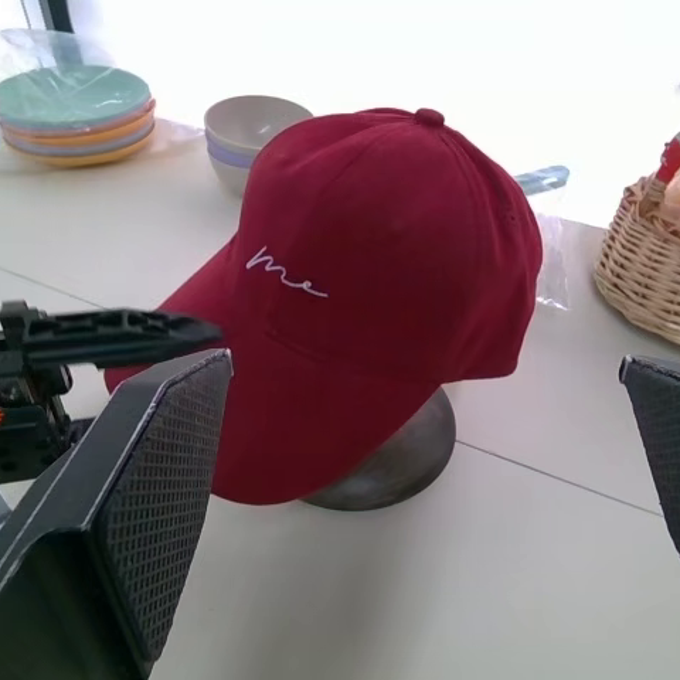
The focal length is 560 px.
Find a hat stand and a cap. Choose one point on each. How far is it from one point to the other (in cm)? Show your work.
Hat stand: pixel (370, 492), depth ≈ 36.0 cm
Cap: pixel (373, 279), depth ≈ 24.6 cm
Offset in the image plane ≈ 12.5 cm
Depth offset = 36.0 − 24.6 = 11.4 cm
Straight-line distance = √(offset in the image plane² + depth offset²) = √(12.5² + 11.4²) = 16.9 cm
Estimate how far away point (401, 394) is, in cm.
26.0
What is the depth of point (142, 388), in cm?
7.6
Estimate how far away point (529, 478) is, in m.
0.383
